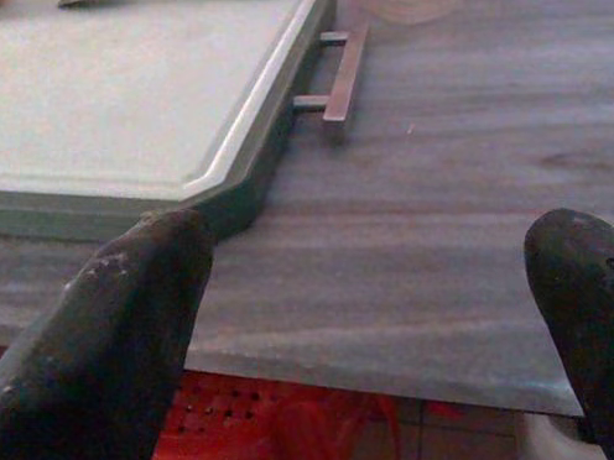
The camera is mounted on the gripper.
<question>Find the depth of point (129, 6). Give it in centimetres.</question>
<answer>37.2 centimeters</answer>
<question>Tell me how much more distant point (256, 99) is than point (194, 155). Give it in centimetres.</question>
<answer>3.3 centimeters</answer>
<question>Tell me if point (610, 429) is nearer to the camera than 10 centimeters.</question>
<answer>yep</answer>
<question>Which is the far one, point (426, 299) or point (224, 401)?</question>
<answer>point (224, 401)</answer>
<question>Checking: how far is point (115, 212) from my camera right now, in centimetres?</question>
<answer>19.8 centimeters</answer>
